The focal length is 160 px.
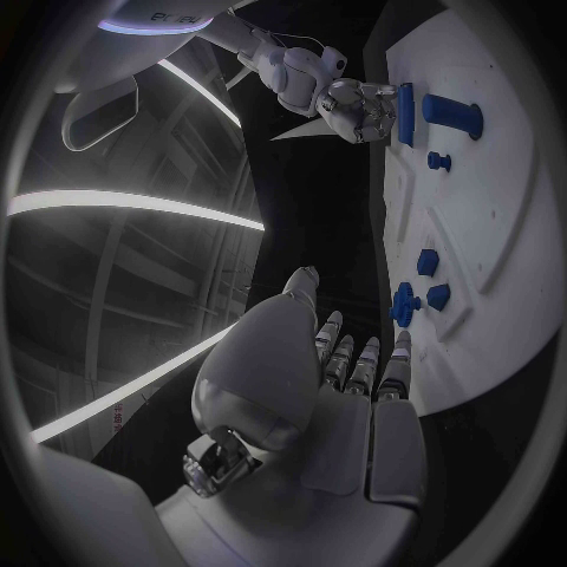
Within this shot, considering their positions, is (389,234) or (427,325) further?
(389,234)

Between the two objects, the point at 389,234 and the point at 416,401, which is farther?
the point at 389,234

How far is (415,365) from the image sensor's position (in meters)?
0.163

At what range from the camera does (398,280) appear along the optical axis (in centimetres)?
25.6

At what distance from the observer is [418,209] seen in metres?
0.168

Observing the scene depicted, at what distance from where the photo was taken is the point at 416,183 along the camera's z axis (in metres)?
0.166

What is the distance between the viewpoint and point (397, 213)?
0.226 meters

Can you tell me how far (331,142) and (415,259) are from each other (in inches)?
45.41

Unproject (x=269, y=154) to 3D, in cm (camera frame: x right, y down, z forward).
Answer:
(-14.9, -97.5, 131.1)

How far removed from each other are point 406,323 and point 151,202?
5.870 ft

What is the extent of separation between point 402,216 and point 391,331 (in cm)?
19.6

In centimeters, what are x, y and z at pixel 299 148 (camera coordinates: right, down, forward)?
(11.2, -89.2, 113.2)

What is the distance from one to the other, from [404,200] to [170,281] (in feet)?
7.854

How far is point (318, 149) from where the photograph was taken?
106.8 centimetres

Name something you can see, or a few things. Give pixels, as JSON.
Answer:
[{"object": "task board", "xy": [496, 295]}, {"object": "blue cylinder", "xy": [454, 115]}]

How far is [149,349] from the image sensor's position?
1896 millimetres

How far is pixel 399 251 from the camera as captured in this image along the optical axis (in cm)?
25.0
